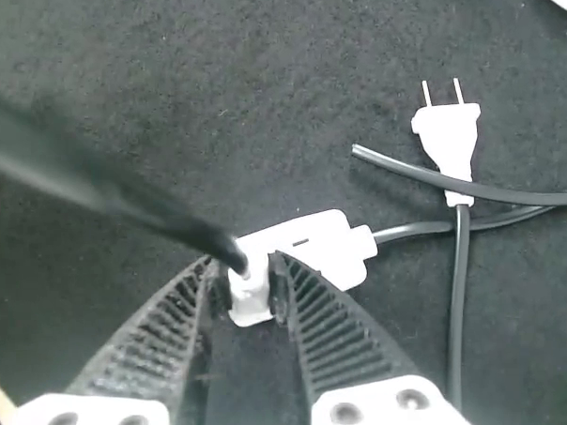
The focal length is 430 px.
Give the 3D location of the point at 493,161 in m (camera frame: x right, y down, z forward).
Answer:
(0.083, -0.020, 0.170)

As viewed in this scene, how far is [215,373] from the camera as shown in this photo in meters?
0.158

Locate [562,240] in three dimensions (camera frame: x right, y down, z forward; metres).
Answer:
(0.105, 0.011, 0.162)

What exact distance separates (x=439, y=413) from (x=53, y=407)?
0.067 m

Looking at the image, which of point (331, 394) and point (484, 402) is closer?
point (331, 394)

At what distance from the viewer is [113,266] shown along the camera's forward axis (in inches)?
6.65

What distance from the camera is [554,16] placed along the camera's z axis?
18.2cm

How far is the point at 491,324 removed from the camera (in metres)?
0.157

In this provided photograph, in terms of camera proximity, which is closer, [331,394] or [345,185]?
[331,394]

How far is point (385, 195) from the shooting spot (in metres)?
0.169

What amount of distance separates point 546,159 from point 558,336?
67mm

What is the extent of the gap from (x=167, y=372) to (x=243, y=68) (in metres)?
0.138

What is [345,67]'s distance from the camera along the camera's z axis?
0.182m

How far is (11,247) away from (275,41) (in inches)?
5.49

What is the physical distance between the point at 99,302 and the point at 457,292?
13.6cm

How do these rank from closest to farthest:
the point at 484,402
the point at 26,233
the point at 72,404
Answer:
the point at 72,404 < the point at 484,402 < the point at 26,233

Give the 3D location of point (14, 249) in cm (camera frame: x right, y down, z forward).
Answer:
(-10.9, 1.5, 17.3)

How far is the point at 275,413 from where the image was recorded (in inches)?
6.09

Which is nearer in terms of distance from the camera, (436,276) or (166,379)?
(166,379)

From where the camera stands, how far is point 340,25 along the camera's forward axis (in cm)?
18.6

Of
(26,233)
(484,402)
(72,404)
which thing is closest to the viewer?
(72,404)

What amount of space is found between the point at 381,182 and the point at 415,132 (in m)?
0.025

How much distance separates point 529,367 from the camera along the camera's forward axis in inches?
6.04
